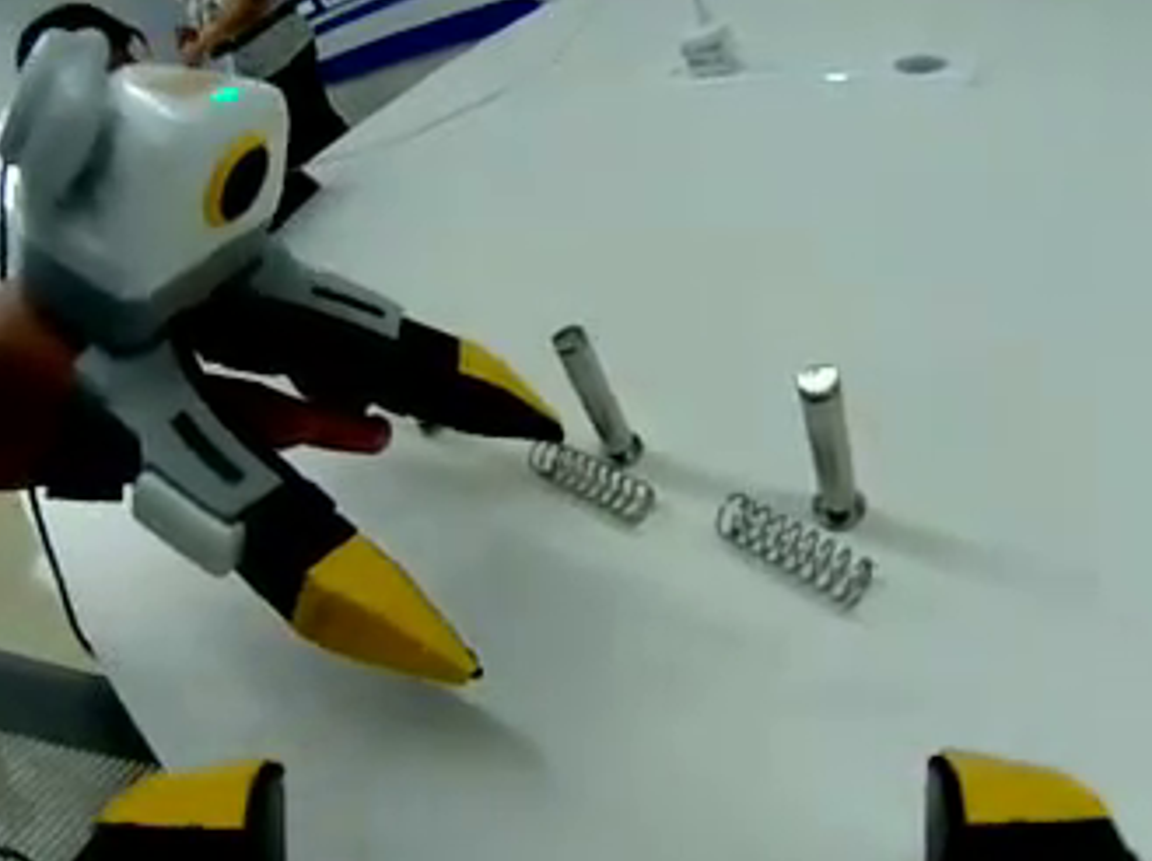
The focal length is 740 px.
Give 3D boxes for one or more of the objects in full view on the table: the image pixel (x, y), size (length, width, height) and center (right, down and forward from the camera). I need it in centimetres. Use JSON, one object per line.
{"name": "silver metal pin", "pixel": [838, 502], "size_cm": [1.3, 0.9, 5.7], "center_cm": [7.4, 0.9, 20.4]}

